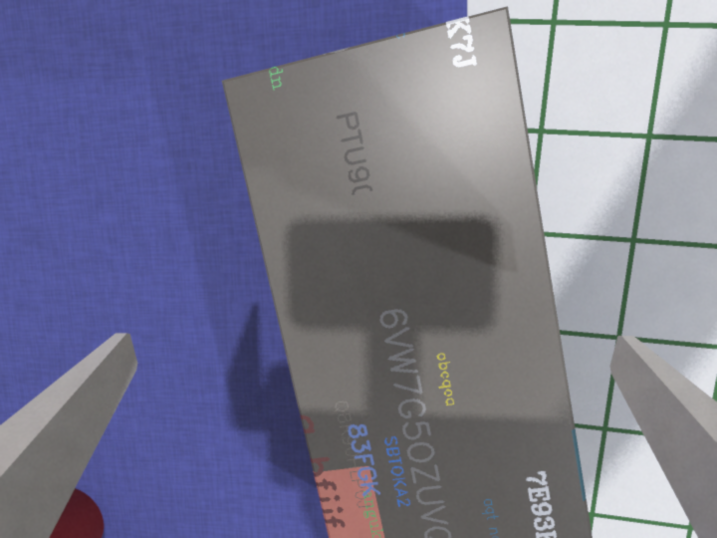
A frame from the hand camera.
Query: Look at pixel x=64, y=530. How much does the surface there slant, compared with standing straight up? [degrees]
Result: 6°.
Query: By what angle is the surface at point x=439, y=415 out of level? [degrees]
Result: 0°.
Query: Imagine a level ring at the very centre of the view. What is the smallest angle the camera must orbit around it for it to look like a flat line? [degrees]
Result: 78°.
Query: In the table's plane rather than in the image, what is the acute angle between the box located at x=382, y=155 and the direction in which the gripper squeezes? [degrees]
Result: 78°.
